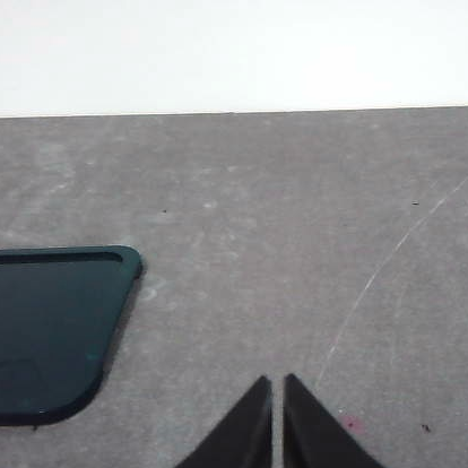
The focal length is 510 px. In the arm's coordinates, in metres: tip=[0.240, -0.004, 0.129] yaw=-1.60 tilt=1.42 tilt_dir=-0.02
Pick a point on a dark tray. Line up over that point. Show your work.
Dark tray: pixel (6, 335)
Spot straight below the gripper: below the image
Offset right in the image ≈ -0.171 m
Offset up in the image ≈ 0.158 m
Image right, in the arm's axes = (cos(yaw), sin(yaw)) = (cos(-1.60), sin(-1.60)) = (-0.029, -1.000)
Image up, in the arm's axes = (-sin(yaw), cos(yaw)) = (1.000, -0.029)
Move = offset right * image right + offset up * image up = -0.171 * (-0.029, -1.000) + 0.158 * (1.000, -0.029) = (0.163, 0.166) m
New position = tip + move = (0.240, -0.004) + (0.163, 0.166) = (0.403, 0.162) m
Length of the move = sqrt(0.163^2 + 0.166^2) = 0.233 m
Lined up already (within 0.02 m)? 0.233 >= 0.02, so no
